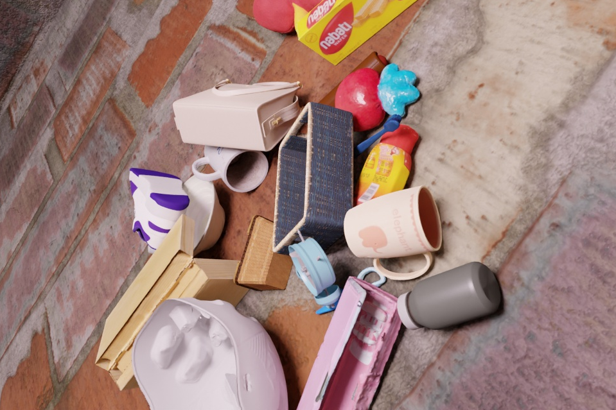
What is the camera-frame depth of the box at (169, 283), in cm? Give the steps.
Edges: (233, 259), (118, 387)
Real size across the view ≈ 27.8 cm
Size in pixels = √((233 - 118)² + (387 - 259)²) = 172 px
Focal length ≈ 590 px
Depth = focal length × real size / size in pixels = 590 × 27.8 / 172 = 95.4 cm
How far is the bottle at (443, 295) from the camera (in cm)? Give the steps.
Edges: (398, 315), (498, 282)
Real size across the view ≈ 11.9 cm
Size in pixels = √((498 - 398)² + (315 - 282)²) = 105 px
Depth = focal length × real size / size in pixels = 590 × 11.9 / 105 = 66.9 cm
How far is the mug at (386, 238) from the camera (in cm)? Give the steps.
Edges: (344, 234), (442, 234)
Real size across the view ≈ 12.2 cm
Size in pixels = 442 - 344 = 98 px
Depth = focal length × real size / size in pixels = 590 × 12.2 / 98 = 73.4 cm
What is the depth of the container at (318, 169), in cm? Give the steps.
Edges: (332, 106), (322, 247)
Real size across the view ≈ 20.4 cm
Size in pixels = √((332 - 322)² + (247 - 106)²) = 141 px
Depth = focal length × real size / size in pixels = 590 × 20.4 / 141 = 85.4 cm
